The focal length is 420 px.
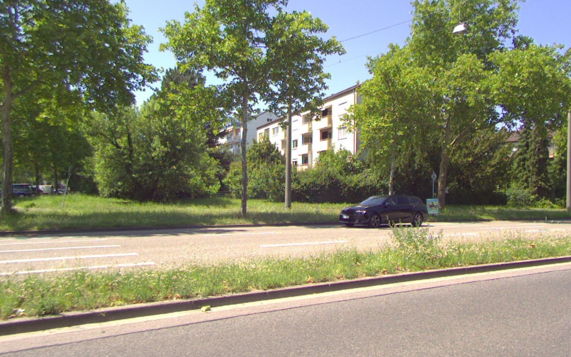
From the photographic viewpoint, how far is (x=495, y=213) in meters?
28.8

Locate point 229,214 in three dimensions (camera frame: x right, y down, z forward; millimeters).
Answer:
(-2676, 1623, 19999)

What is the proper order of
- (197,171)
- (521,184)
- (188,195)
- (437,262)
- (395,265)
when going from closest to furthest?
1. (395,265)
2. (437,262)
3. (188,195)
4. (197,171)
5. (521,184)

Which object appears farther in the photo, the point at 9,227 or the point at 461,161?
the point at 461,161

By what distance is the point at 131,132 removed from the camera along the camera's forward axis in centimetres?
3445

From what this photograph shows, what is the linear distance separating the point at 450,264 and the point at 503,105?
83.6 feet

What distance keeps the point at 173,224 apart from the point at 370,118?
13.8 m

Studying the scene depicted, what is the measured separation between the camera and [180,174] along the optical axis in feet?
120

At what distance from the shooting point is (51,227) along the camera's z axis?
1443 cm

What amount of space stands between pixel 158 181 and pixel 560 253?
3282cm

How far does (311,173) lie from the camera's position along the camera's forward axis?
40208 millimetres

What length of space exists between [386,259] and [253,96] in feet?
55.8

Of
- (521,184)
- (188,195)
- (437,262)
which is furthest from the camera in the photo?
(521,184)

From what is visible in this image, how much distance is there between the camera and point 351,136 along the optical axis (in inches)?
1893

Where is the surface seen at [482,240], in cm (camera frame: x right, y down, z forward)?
(397, 122, 879)

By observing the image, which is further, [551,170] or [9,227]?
[551,170]

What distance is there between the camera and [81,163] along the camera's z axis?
173 feet

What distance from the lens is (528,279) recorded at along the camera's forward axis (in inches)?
276

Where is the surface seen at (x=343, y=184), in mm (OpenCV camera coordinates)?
(5543, 568, 41054)

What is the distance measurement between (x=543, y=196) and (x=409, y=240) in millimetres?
56108

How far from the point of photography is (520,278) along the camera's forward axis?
7.08 m

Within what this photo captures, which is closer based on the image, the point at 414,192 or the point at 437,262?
the point at 437,262

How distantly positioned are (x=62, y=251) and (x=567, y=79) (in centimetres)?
2701
